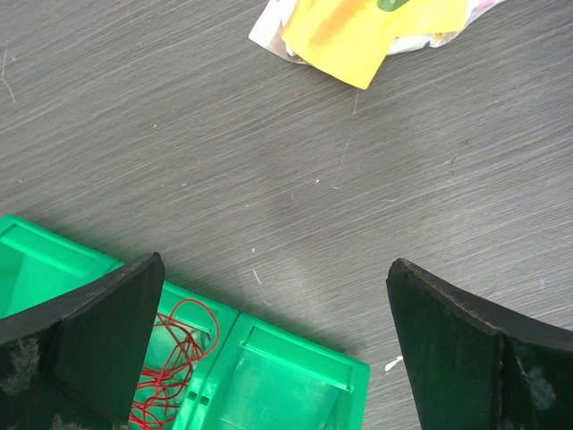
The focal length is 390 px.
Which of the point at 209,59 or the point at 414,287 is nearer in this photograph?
the point at 414,287

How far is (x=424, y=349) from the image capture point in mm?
113

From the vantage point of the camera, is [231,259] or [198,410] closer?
[198,410]

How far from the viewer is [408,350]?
0.418ft

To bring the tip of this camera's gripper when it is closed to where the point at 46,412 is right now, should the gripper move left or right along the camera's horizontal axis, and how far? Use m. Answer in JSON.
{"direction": "left", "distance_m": 0.044}

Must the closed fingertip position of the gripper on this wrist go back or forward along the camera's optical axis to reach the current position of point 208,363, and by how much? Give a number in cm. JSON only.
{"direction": "forward", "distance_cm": 14.9}

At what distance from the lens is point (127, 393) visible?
0.12 meters

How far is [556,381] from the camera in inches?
2.37

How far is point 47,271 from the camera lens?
15.16 inches

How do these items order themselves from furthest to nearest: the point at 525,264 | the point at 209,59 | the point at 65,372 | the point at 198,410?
the point at 209,59
the point at 525,264
the point at 198,410
the point at 65,372

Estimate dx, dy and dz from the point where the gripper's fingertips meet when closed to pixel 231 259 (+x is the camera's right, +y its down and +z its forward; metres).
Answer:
(-0.047, 0.022, 0.218)

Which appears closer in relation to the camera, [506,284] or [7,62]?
[506,284]

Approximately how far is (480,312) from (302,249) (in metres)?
0.27

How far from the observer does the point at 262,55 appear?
362 millimetres

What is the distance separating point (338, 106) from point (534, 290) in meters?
0.24

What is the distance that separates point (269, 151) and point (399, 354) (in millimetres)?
220

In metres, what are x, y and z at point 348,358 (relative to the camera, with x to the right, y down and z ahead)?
(0.053, 0.122, 0.327)

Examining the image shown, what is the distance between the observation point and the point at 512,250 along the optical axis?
0.34m

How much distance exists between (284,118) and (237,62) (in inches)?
2.75

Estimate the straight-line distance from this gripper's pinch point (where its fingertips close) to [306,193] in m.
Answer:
0.21

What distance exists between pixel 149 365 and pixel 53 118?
265mm

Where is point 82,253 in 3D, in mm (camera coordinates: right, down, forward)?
(-186, 35, 348)

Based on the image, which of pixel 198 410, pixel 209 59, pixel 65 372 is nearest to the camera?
pixel 65 372

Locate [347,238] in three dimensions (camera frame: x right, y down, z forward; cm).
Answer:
(5.6, 2.2, 35.5)

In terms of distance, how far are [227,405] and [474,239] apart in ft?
0.91

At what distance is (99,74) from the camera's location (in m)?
0.38

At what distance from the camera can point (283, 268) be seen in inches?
14.25
